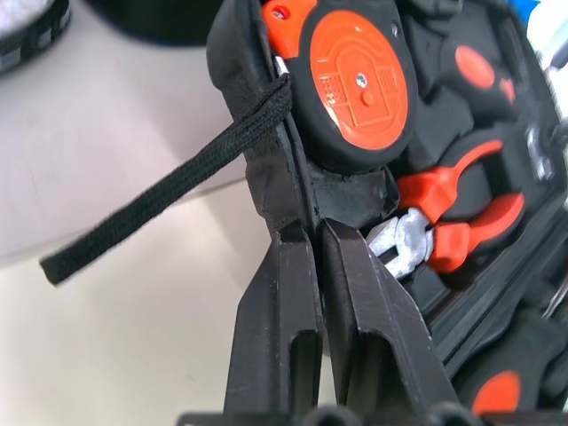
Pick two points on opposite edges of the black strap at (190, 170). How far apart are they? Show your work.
Physical size ≈ 7.2 cm
Opposite edges: (48, 280), (290, 93)
Size in pixels = √((290 − 48)² + (280 − 93)²) = 306 px
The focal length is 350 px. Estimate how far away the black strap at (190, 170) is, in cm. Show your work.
Distance from the camera = focal length × physical size / size in pixels = 350 × 7.2 / 306 = 8.2 cm
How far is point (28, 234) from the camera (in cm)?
14.0
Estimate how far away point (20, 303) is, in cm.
12.1
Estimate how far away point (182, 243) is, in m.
0.16
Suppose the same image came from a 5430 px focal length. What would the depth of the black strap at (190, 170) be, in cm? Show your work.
Distance from the camera = focal length × physical size / size in pixels = 5430 × 7.2 / 306 = 127.8 cm
